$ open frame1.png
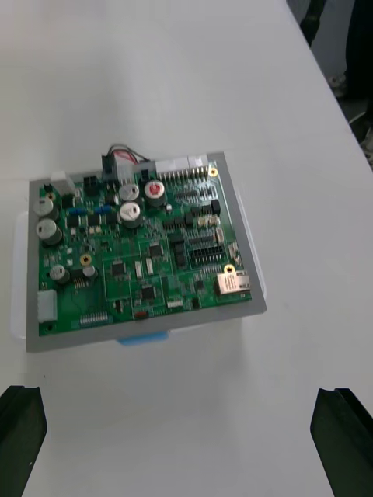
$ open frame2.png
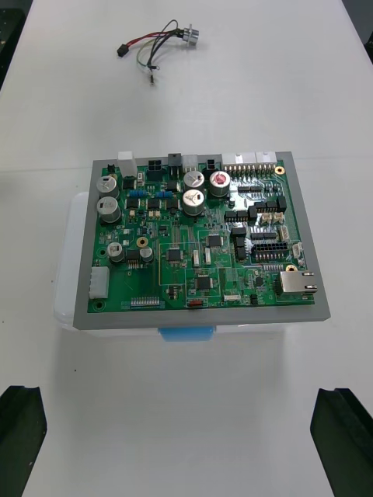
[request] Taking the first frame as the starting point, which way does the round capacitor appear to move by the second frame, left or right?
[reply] right
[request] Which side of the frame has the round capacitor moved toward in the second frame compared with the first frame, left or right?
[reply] right
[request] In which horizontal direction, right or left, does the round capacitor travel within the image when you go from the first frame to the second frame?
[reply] right
